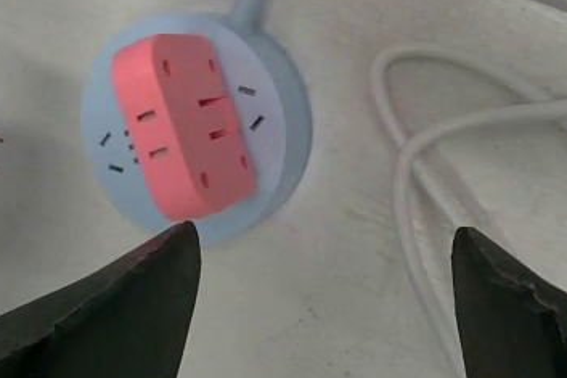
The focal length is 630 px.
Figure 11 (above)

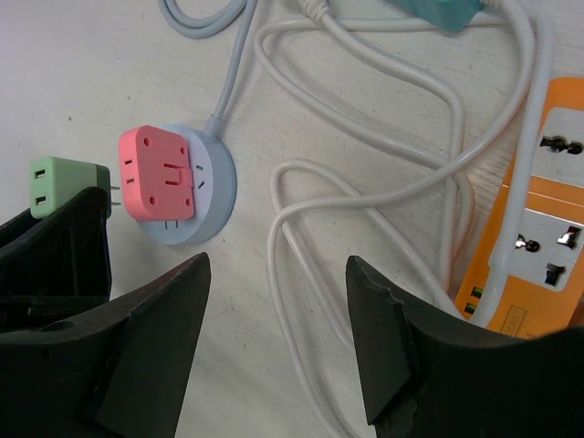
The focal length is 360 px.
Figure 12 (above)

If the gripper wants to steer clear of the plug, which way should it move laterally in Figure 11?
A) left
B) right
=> B) right
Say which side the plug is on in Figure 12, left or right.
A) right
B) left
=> B) left
